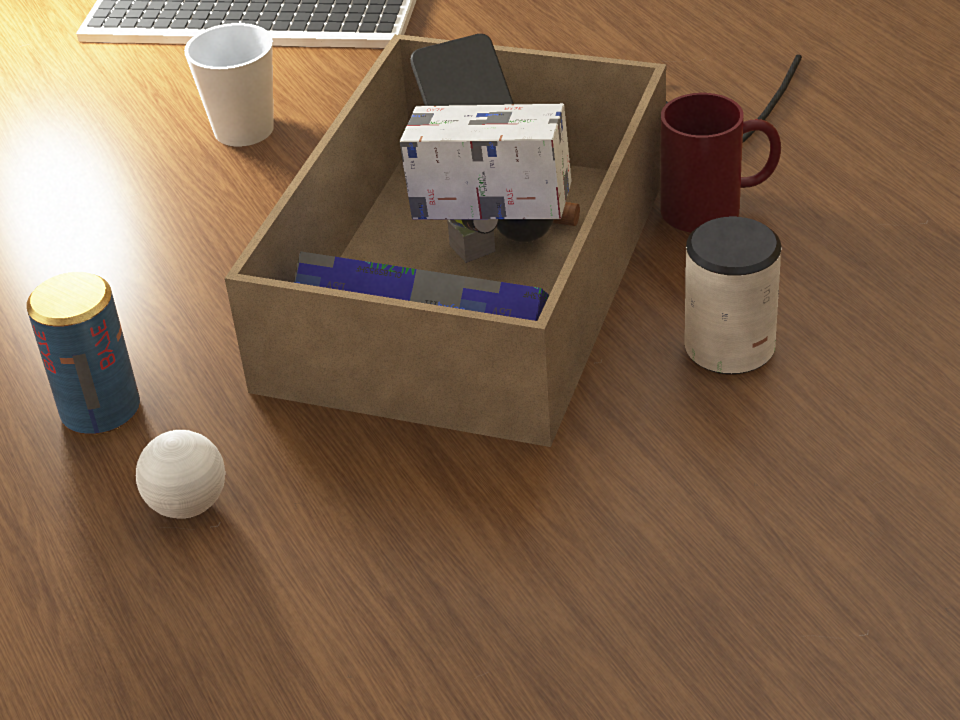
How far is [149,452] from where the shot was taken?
1.270m

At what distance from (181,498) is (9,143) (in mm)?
614

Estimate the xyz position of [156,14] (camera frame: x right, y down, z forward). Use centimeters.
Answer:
(-35.4, -37.8, 186.7)

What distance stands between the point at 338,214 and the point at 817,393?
45.1 cm

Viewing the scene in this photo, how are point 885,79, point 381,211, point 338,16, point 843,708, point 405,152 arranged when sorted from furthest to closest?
point 338,16, point 885,79, point 381,211, point 405,152, point 843,708

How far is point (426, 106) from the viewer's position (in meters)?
1.435

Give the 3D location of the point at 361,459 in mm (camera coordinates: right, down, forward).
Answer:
(-93, 78, 1338)

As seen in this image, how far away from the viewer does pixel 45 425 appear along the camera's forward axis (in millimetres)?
1393

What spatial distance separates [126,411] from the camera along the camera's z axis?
137.7 centimetres

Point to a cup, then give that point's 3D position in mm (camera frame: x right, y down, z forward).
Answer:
(236,87), at (-233, -261, 1634)

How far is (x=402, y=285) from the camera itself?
136.2 cm

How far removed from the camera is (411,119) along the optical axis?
1419 millimetres

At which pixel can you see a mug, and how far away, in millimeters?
[708,160], 1480 millimeters

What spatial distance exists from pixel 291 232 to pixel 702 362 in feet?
1.168

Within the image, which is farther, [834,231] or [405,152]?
[834,231]

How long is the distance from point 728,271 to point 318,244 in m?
0.372

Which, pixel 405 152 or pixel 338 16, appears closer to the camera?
pixel 405 152

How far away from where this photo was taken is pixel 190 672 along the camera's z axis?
1.187m

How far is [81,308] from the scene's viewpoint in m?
1.308
